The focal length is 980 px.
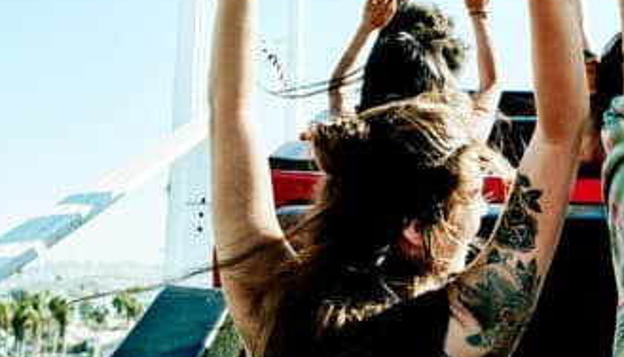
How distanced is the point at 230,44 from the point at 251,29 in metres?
0.04

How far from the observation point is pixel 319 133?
4.54 feet

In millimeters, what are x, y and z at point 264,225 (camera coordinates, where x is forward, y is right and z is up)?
(1323, -60, -60)

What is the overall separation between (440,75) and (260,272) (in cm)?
105

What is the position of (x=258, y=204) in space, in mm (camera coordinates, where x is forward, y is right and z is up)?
(1324, -67, -32)

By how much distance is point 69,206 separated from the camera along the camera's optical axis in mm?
2303

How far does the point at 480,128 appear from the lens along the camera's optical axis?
6.98ft

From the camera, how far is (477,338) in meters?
1.22

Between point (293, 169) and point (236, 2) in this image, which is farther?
point (293, 169)

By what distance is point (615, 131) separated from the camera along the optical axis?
48.8 inches

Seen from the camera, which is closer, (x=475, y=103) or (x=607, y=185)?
(x=607, y=185)

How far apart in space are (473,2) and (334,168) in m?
1.30

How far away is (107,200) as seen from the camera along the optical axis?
2417mm

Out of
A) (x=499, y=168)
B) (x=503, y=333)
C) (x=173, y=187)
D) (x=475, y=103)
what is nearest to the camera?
(x=503, y=333)

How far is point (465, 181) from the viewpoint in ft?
4.30

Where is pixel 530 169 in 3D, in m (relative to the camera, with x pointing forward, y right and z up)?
(1.27, 0.28, 0.01)

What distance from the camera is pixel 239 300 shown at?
1307 mm

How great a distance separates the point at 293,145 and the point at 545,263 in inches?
81.8

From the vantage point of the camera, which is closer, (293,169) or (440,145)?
(440,145)

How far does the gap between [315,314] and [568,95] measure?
0.43 meters

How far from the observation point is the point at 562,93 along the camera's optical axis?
1248 mm

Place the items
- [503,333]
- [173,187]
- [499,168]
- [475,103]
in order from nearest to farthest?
[503,333], [499,168], [475,103], [173,187]

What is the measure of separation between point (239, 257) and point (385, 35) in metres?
1.17
